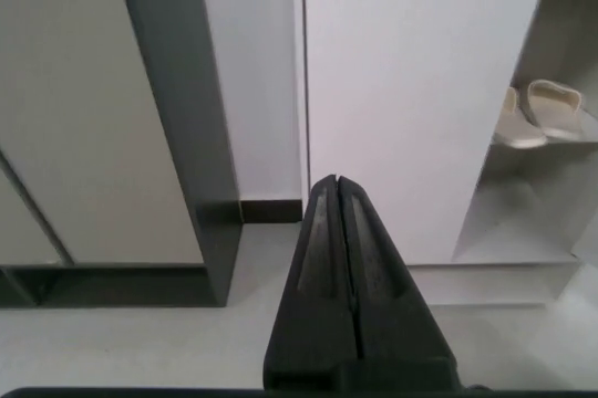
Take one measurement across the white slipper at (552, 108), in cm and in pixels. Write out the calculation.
Actual span ≈ 8.4 cm
Endpoints: (522, 102), (579, 115)
Apparent span = sqrt((579 - 522)^2 + (115 - 102)^2) = 58 px
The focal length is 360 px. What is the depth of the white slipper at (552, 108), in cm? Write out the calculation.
Distance = focal length * actual span / apparent span = 360 * 8.4 / 58 = 52.1 cm
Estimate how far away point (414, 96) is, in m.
0.425
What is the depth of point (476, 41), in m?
0.384
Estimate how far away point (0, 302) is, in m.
0.715
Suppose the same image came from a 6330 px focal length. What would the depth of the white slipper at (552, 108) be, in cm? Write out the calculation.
Distance = focal length * actual span / apparent span = 6330 * 8.4 / 58 = 916.8 cm
